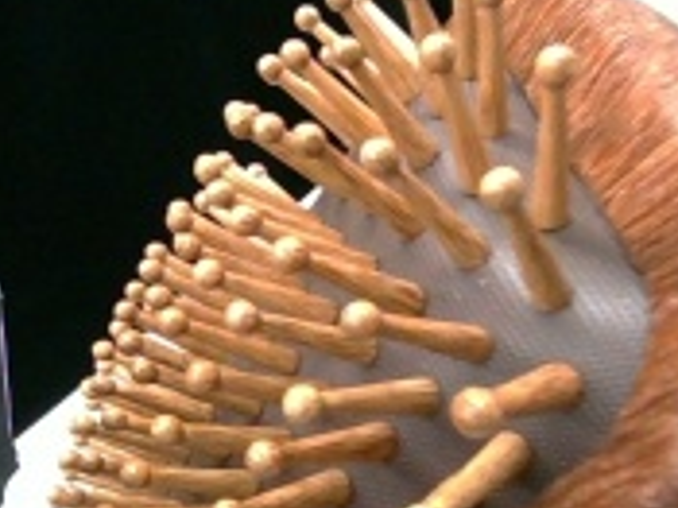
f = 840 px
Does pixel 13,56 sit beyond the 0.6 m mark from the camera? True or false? true
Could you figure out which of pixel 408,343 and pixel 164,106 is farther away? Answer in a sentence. Of pixel 408,343 and pixel 164,106, the one with the larger depth is pixel 164,106.
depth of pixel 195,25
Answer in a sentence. Pixel 195,25 appears at a camera distance of 1.41 m.
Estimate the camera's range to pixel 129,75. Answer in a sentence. Pixel 129,75 has a depth from the camera of 1.35 m.
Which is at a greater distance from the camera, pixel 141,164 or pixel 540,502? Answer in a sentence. Comparing pixel 540,502 and pixel 141,164, the more distant object is pixel 141,164.
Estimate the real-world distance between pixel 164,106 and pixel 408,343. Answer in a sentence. Measured in 3D, the distance from pixel 164,106 to pixel 408,343 is 1.37 m.
